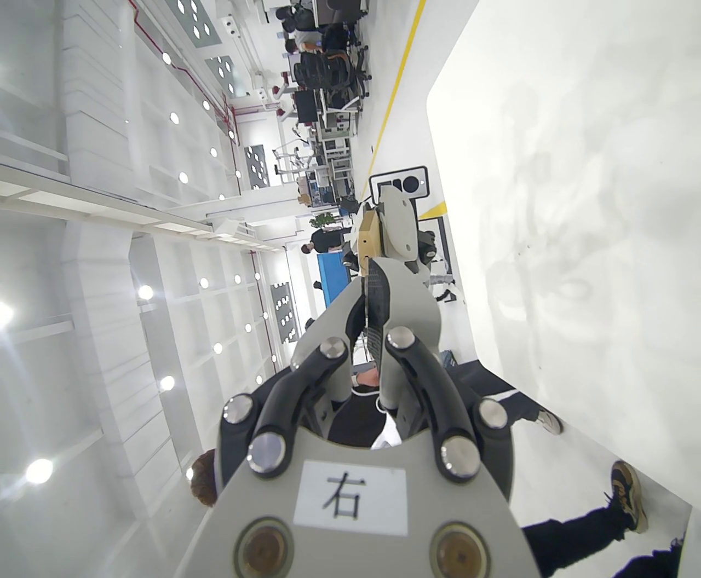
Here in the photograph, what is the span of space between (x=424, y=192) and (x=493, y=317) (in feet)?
1.043

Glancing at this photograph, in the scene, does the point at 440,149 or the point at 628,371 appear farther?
the point at 440,149

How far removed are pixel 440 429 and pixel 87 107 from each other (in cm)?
429.7

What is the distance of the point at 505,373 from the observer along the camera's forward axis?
48.1 cm

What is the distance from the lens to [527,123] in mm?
307

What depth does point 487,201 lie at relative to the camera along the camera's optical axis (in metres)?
0.422

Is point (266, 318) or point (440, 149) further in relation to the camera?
point (266, 318)

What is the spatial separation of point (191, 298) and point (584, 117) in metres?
4.777

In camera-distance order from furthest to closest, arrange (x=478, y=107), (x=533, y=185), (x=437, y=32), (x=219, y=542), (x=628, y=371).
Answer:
(x=437, y=32) > (x=478, y=107) > (x=533, y=185) > (x=628, y=371) > (x=219, y=542)

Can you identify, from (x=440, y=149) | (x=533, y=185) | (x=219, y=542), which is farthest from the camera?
(x=440, y=149)

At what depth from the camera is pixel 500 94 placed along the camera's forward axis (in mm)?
341

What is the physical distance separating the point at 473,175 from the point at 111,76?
459.8cm

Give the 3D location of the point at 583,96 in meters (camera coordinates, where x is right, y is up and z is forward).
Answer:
(0.218, 0.171, 0.232)

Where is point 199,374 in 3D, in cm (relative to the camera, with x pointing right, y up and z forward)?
(-234.1, -148.0, 397.9)

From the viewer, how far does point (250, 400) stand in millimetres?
74

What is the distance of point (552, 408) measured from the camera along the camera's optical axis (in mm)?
371

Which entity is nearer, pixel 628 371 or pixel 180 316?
pixel 628 371

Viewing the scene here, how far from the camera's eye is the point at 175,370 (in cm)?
356.4

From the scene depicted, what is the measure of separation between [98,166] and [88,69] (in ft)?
3.712

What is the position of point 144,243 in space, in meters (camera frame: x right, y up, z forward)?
(-2.817, 0.472, 3.490)

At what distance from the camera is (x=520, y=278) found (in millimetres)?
385

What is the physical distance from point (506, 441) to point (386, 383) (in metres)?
0.038

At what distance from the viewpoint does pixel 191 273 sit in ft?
13.969
